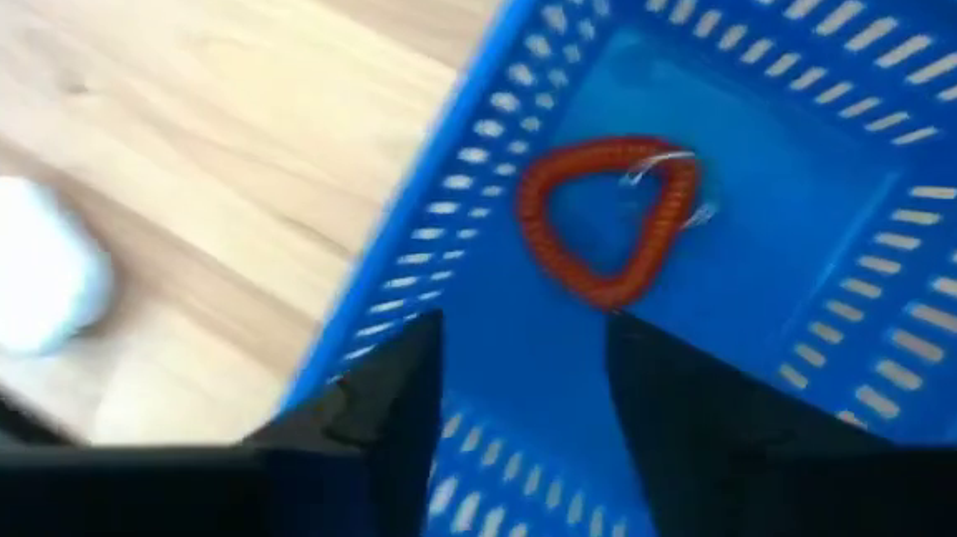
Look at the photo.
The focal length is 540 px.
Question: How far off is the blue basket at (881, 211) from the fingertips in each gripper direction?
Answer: Right 10.1cm / up 1.2cm / forward 4.6cm

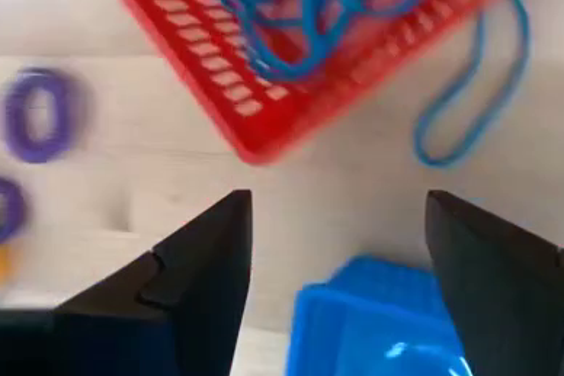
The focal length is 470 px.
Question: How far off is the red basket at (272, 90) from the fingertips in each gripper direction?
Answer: Left 2.2cm / up 0.3cm / forward 9.2cm

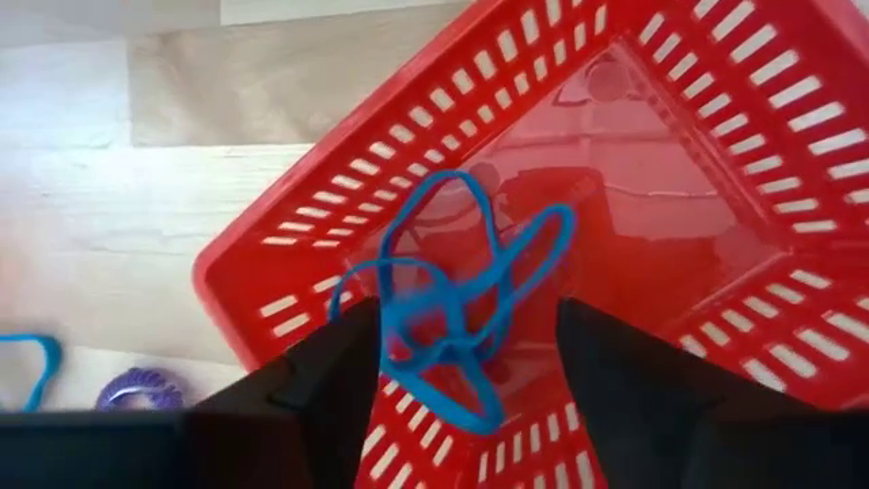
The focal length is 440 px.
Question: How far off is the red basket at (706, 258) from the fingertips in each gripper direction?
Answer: Right 7.5cm / up 0.3cm / forward 3.0cm

